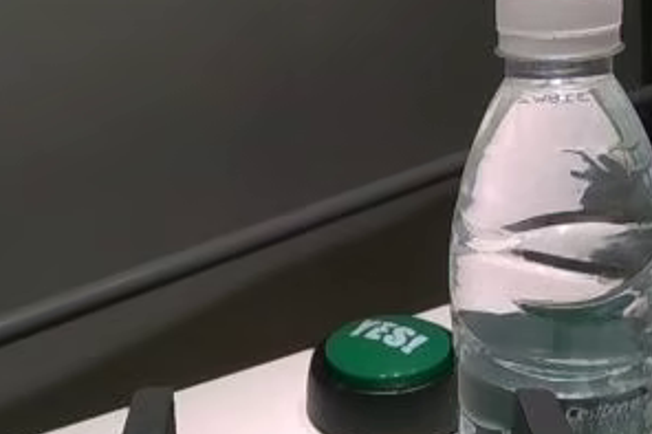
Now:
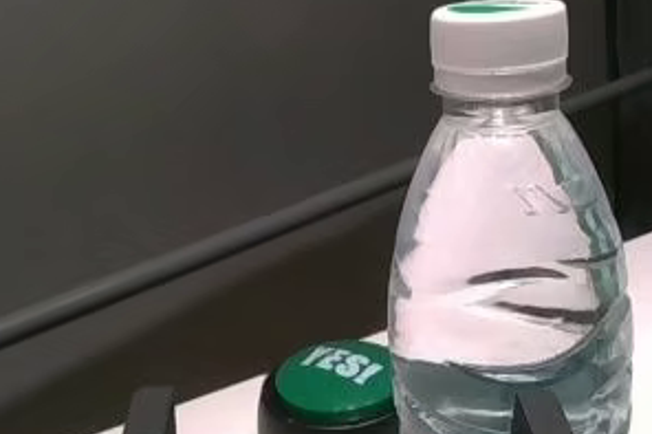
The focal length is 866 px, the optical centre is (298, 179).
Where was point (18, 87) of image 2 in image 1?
[69, 76]
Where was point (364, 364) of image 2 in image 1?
[411, 335]
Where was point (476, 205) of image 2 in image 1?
[536, 162]
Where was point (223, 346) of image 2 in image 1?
[258, 336]
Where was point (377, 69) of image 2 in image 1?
[414, 68]
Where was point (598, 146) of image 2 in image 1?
hidden
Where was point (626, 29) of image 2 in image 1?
out of view
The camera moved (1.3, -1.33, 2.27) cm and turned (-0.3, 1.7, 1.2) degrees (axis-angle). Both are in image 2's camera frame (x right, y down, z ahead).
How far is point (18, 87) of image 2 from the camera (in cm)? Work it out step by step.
Same point in image 1: (69, 76)
Lens distortion: small
Without the rotation = (69, 76) rotated by (0.3, -1.7, -1.2) degrees = (39, 76)
Parallax in x = 39 - 18 = 21 px
Pixels from centre = 39 - 298 = -259 px
Depth = (focal length * move right - pixels from centre * move ahead) / parallax = (866 * 1.3 - (-259) * 2.27) / 21 = (1125.8 - (-587.93)) / 21 = 1713.73 / 21 = 81.6 cm
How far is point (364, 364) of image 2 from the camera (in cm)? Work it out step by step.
Same point in image 1: (411, 335)
Lens distortion: small
Without the rotation = (411, 335) rotated by (0.3, -1.7, -1.2) degrees = (388, 328)
Parallax in y = 328 - 364 = -36 px
Pixels from centre = 328 - 179 = 149 px
Depth = (focal length * move down - pixels from centre * move ahead) / parallax = (866 * (-1.33) - 149 * 2.27) / (-36) = (-1151.78 - 338.23) / (-36) = -1490.01 / (-36) = 41.4 cm
